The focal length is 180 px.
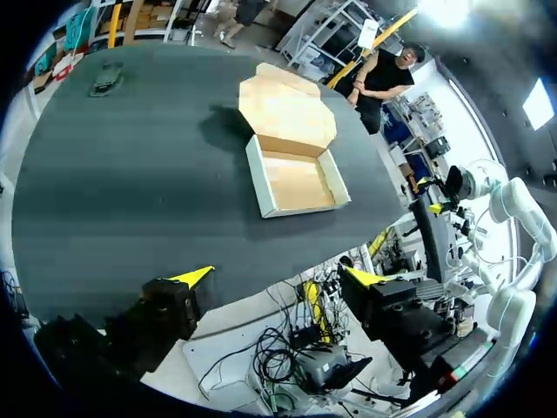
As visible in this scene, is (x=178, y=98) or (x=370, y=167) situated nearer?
(x=178, y=98)

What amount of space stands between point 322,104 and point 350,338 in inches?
67.16

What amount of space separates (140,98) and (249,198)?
0.30 meters

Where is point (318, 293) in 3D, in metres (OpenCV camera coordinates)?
(0.271, 0.622, 1.155)

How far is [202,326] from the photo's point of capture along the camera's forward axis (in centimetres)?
72.3

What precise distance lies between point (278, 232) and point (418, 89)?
5.34 meters

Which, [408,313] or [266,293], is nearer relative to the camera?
[408,313]

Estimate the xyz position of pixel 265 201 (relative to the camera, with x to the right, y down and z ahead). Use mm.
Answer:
(-22, -5, 283)

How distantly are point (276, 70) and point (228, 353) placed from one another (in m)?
1.11

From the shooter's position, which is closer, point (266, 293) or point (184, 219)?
point (184, 219)

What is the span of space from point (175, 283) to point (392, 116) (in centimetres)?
499.9

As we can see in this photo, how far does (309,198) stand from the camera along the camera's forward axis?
0.37 metres

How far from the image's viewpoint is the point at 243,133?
34.0 cm

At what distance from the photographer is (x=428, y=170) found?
3.13 meters

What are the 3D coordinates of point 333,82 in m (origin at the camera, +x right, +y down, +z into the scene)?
(0.385, -0.875, 1.066)

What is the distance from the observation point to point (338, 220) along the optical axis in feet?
1.30

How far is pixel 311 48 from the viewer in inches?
85.89

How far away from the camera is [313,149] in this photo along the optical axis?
0.40 m

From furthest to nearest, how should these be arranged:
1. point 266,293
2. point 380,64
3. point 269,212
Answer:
point 380,64 > point 266,293 > point 269,212

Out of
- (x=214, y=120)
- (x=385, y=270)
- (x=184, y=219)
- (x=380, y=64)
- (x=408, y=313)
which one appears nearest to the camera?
(x=408, y=313)

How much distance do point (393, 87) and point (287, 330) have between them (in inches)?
80.28

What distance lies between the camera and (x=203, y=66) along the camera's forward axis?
35.8 centimetres

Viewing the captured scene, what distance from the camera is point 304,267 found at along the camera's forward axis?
12.10 inches
